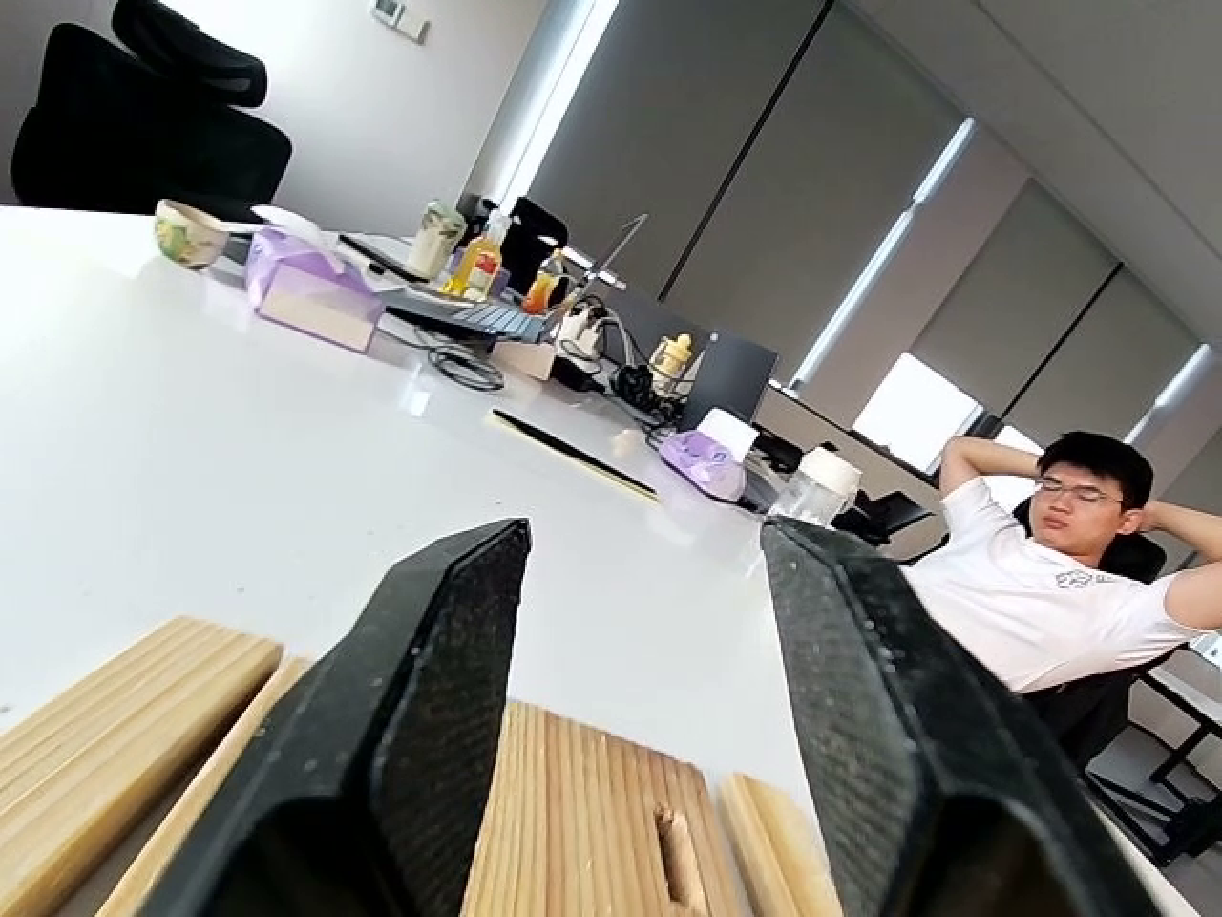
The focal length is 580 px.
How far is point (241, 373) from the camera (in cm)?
40.4
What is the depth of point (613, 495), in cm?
62.8
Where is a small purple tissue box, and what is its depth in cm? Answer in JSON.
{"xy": [294, 287], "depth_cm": 51.9}
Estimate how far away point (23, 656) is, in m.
0.168
